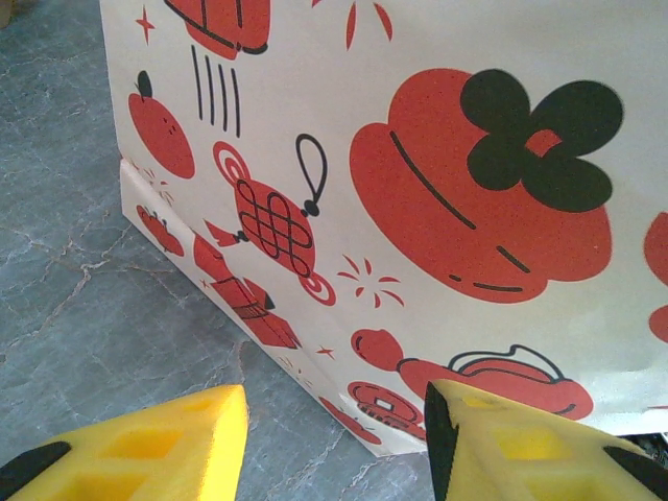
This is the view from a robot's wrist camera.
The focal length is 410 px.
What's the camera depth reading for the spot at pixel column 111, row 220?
240 mm

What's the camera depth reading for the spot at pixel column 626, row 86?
71 mm

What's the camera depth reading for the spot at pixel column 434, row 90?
89 mm

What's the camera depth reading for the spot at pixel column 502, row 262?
103 mm

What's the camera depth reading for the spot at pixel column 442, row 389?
84 mm

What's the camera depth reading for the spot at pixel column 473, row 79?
83 mm

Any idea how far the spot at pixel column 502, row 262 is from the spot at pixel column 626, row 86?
46 mm

